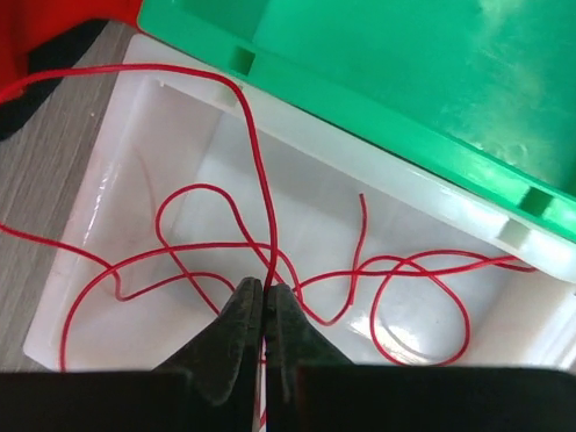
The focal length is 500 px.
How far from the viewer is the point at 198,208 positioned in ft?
0.770

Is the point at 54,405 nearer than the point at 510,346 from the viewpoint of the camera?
Yes

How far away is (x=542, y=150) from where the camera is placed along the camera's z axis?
203mm

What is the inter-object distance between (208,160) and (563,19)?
0.502 feet

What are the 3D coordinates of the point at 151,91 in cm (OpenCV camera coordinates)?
(-4.2, -3.8, 15.3)

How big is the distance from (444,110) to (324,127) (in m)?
0.085

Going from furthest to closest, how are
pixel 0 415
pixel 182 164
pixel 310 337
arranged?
pixel 182 164 → pixel 310 337 → pixel 0 415

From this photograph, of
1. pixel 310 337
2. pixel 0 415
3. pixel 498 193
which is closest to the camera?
pixel 0 415

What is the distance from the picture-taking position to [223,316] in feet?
0.364

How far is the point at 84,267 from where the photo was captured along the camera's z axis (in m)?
0.168

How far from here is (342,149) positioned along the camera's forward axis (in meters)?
0.143

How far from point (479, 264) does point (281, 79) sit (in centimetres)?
12.2

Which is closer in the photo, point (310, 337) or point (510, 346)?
point (310, 337)

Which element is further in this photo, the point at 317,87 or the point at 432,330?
the point at 432,330

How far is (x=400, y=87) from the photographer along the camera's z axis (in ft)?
0.686

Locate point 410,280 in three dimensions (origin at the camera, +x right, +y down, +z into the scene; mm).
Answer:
(53, 28, 221)

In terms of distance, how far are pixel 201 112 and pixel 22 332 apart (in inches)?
6.61

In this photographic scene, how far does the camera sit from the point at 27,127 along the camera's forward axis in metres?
0.248

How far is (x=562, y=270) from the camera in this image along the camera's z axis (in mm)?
139

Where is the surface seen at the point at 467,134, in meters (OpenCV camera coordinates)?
(0.073, -0.033, 0.207)

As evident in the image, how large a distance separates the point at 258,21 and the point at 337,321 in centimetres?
13.5

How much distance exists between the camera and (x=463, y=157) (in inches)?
5.39

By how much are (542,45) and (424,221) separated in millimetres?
81
